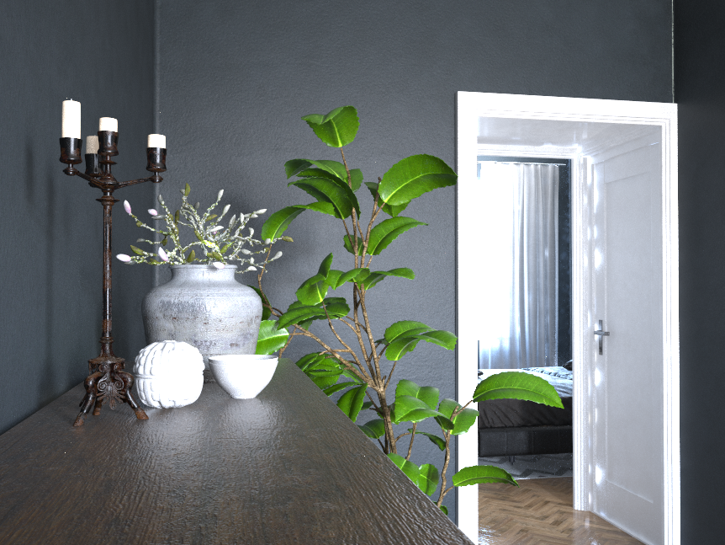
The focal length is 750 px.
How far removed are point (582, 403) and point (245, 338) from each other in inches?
138

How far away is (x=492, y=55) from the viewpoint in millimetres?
3541

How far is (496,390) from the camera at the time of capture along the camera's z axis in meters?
2.18

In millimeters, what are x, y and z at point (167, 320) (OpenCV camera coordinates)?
(-376, 93, 1448)

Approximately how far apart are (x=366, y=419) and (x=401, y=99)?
58.1 inches

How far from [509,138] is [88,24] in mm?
3025

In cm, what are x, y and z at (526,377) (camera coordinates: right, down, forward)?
(49, 31, 221)

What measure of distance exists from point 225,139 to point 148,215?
20.4 inches

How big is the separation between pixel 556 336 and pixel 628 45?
5193 mm

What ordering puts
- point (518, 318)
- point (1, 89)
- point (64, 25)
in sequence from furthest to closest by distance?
1. point (518, 318)
2. point (64, 25)
3. point (1, 89)

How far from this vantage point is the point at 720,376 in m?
3.34

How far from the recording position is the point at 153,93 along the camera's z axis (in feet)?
10.6

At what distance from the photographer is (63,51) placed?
1405 mm

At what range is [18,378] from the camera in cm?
110

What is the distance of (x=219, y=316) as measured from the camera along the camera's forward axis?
145cm

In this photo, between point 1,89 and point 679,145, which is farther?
point 679,145

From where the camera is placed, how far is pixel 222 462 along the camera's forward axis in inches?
31.2

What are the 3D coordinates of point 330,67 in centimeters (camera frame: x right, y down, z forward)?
(-15, -93, 340)

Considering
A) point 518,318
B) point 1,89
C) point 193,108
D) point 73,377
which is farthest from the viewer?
point 518,318

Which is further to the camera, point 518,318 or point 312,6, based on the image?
point 518,318

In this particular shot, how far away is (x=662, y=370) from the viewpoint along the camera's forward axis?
3.67m

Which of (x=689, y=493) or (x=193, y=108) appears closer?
(x=193, y=108)

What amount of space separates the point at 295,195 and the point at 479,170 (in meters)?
5.51
